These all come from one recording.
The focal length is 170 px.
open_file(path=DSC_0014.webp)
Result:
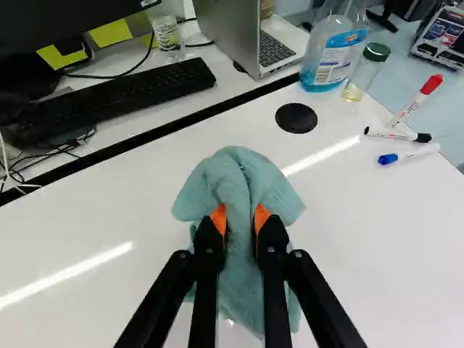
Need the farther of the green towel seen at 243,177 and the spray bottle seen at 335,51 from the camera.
The spray bottle
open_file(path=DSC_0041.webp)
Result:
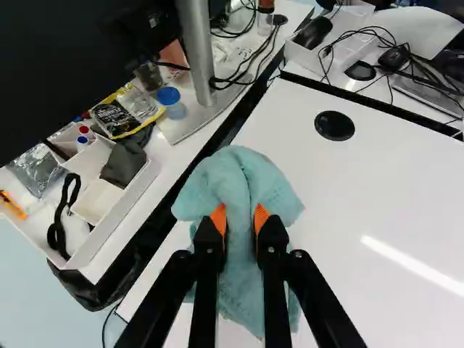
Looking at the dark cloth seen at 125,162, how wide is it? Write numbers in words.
Sixty-seven millimetres
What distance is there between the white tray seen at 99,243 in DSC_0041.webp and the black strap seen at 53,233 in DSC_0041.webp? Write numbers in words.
One hundred nine millimetres
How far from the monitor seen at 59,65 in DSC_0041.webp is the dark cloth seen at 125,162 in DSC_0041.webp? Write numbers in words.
One hundred sixty-four millimetres
